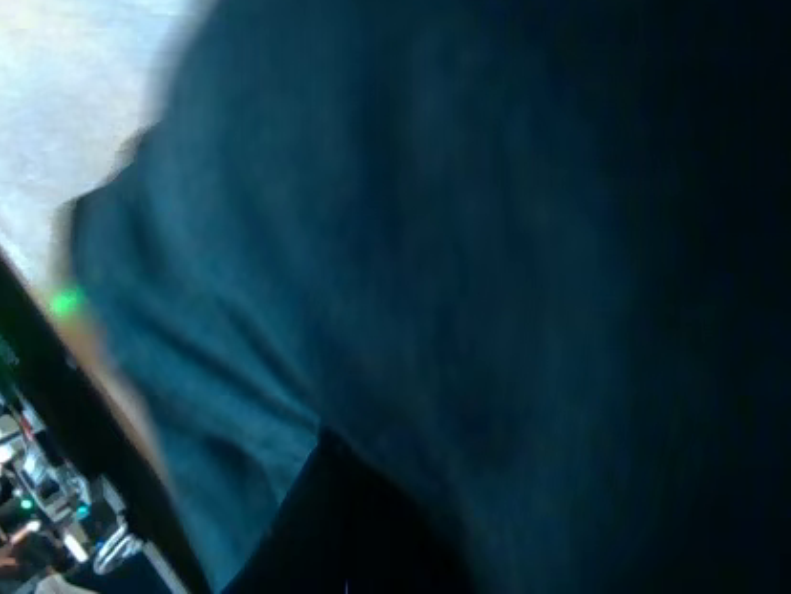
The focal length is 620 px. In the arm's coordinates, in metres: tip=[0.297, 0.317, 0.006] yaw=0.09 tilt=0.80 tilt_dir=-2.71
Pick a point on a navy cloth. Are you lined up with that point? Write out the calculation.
Navy cloth: pixel (524, 220)
Spot straight below the gripper: (415, 410)
Gap right in the picture ≈ 0.013 m
Gap up in the picture ≈ 0.047 m
Picture right, in the arm's axes = (cos(yaw), sin(yaw)) = (cos(0.09), sin(0.09)) = (0.996, 0.090)
Picture up, in the arm's axes = (-sin(yaw), cos(yaw)) = (-0.090, 0.996)
Move = gap right * picture right + gap up * picture up = 0.013 * (0.996, 0.090) + 0.047 * (-0.090, 0.996) = (0.009, 0.048) m
Target = tip + move = (0.297, 0.317) + (0.009, 0.048) = (0.306, 0.365) m
Distance to move = sqrt(0.009^2 + 0.048^2) = 0.049 m
Lined up (within 0.02 m)? 0.049 >= 0.02, so no
